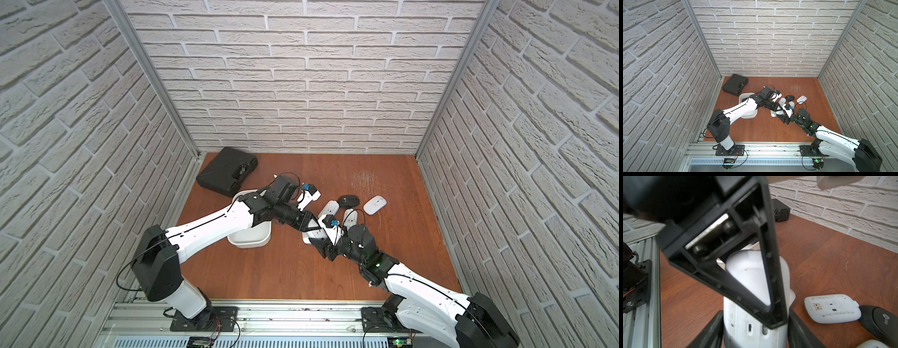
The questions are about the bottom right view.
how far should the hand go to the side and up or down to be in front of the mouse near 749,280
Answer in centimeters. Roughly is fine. 0 cm to the left, 5 cm up
